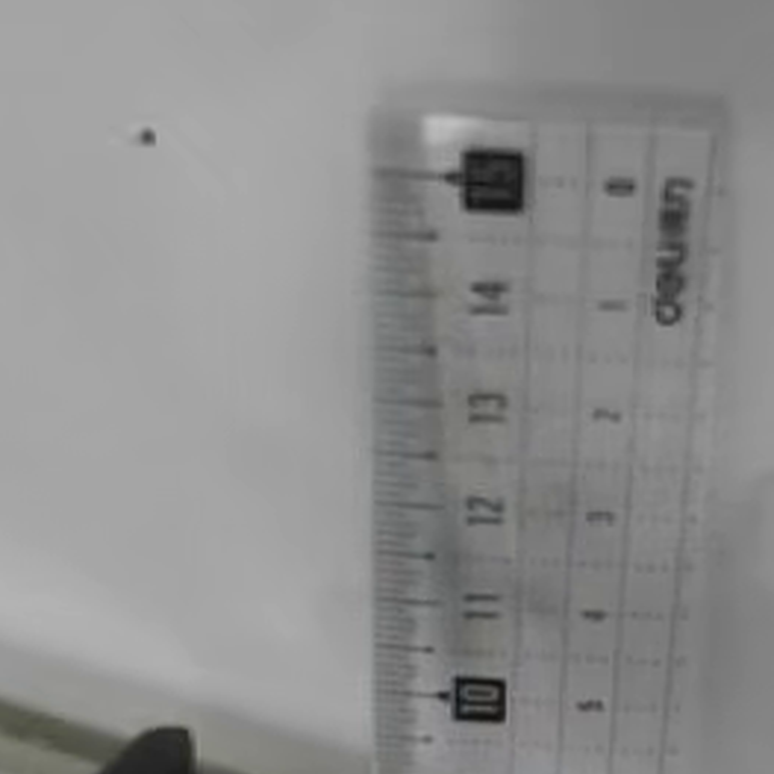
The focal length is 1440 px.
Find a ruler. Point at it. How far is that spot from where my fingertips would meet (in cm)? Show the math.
Where the fingertips would meet: pixel (524, 765), depth ≈ 12.1 cm
Ruler: pixel (548, 239), depth ≈ 12.3 cm
Ahead = object depth − fingertip depth = 12.3 − 12.1 = 0.2 cm
Right of the fingertips ≈ 0.2 cm
Down from the fingertips ≈ -4.5 cm
Distance = √(ahead² + right² + down²) = √(0.2² + 0.2² + (-4.5)²) = 4.5 cm
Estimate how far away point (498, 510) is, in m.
0.138
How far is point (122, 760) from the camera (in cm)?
11.0
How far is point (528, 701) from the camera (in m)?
0.149
